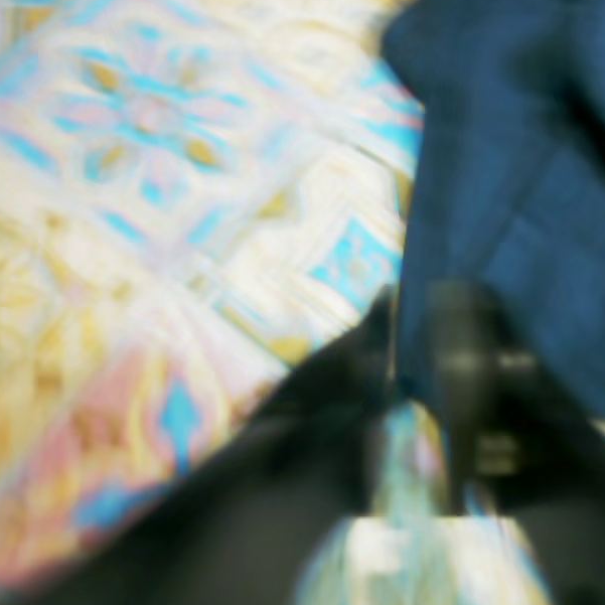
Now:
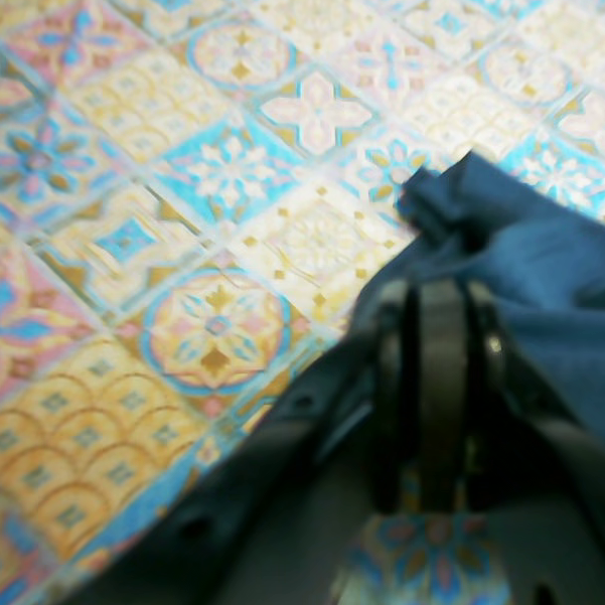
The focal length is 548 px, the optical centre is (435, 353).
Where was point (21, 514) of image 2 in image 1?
out of view
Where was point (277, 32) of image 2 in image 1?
out of view
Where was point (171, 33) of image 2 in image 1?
out of view
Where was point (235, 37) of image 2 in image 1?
out of view
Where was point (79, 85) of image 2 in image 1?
out of view
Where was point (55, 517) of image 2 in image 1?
out of view
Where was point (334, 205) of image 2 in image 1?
out of view
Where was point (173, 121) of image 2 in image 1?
out of view
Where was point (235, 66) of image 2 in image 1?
out of view
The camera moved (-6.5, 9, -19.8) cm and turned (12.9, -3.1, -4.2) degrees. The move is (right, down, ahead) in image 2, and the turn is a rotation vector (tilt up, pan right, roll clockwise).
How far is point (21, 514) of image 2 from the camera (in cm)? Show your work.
Same point in image 1: out of view, so can't triangulate
Depth: about 26.7 cm
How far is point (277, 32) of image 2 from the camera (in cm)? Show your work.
Same point in image 1: out of view, so can't triangulate
Depth: about 47.1 cm
